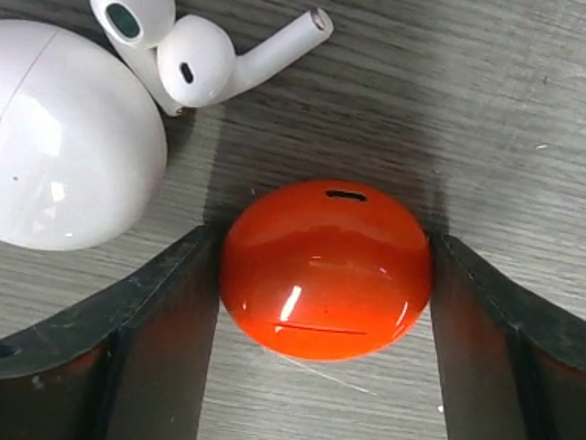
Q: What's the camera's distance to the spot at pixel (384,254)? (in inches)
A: 5.1 in from the camera.
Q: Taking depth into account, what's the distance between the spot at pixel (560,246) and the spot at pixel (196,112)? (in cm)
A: Approximately 9.3 cm.
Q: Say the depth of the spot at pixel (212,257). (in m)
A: That's 0.136 m.
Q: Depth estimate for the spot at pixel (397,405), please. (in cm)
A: 20.1 cm, roughly.
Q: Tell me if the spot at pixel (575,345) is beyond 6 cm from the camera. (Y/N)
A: Y
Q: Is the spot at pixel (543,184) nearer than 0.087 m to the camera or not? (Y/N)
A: N
